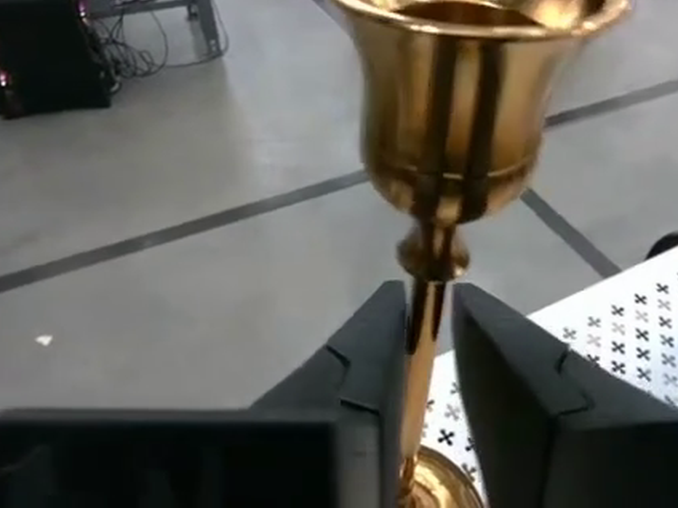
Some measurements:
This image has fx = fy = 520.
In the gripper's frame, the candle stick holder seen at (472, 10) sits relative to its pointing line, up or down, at 6.0 cm up.
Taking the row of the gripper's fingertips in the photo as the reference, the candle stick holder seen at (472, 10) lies above it.
